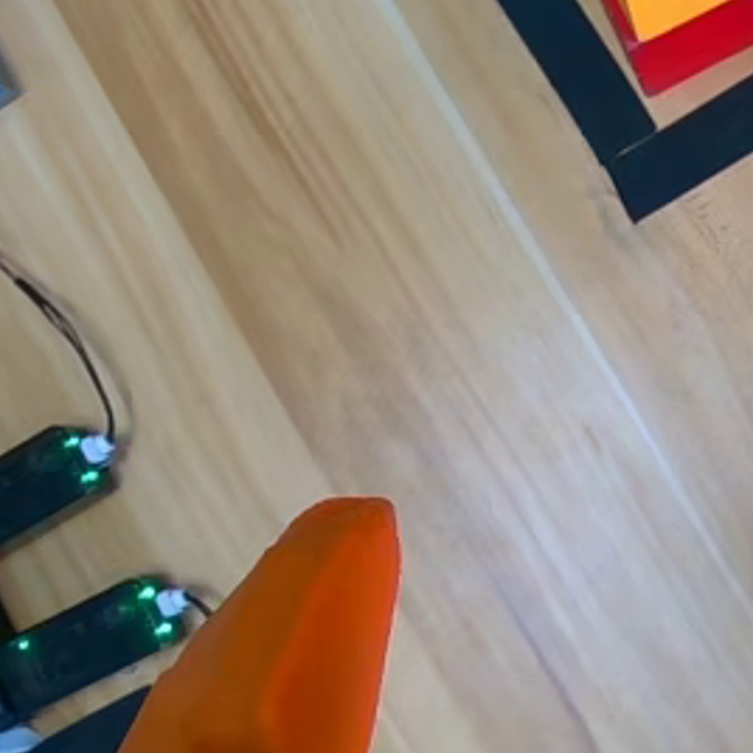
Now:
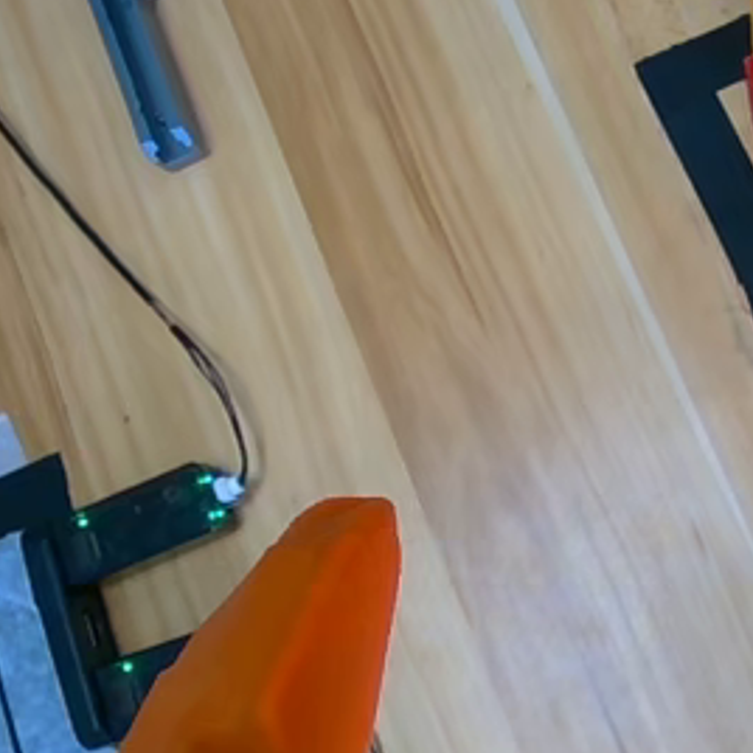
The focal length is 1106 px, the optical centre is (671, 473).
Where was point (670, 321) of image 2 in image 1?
[533, 213]
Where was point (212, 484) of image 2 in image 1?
[79, 445]
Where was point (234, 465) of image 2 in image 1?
[100, 422]
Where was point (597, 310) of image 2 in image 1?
[455, 211]
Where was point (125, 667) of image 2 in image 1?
[20, 645]
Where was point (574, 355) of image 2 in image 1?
[438, 262]
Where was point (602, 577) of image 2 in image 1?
[498, 489]
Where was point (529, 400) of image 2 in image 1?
[398, 315]
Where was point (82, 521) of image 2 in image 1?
out of view
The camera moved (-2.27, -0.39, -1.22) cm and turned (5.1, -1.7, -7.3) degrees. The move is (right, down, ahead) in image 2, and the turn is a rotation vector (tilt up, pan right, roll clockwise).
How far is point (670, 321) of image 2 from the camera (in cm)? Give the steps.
Match in image 1: (533, 213)
Lens distortion: small
Without the rotation = (533, 213) rotated by (-5.1, 1.7, 7.3) degrees = (595, 302)
Parallax in x = 595 − 670 = -75 px
Pixels from centre = 595 − 671 = -76 px
Depth = (focal length × move right − pixels from centre × move ahead) / parallax = (1106 × (-2.27) − (-76) × (-1.22)) / (-75) = (-2510.62 − 92.72) / (-75) = -2603.34 / (-75) = 34.7 cm
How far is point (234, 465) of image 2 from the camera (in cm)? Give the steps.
Match in image 1: (100, 422)
Lens distortion: small
Without the rotation = (100, 422) rotated by (-5.1, 1.7, 7.3) degrees = (147, 451)
Parallax in x = 147 − 234 = -87 px
Pixels from centre = 147 − 671 = -524 px
Depth = (focal length × move right − pixels from centre × move ahead) / parallax = (1106 × (-2.27) − (-524) × (-1.22)) / (-87) = (-2510.62 − 639.28) / (-87) = -3149.9 / (-87) = 36.2 cm
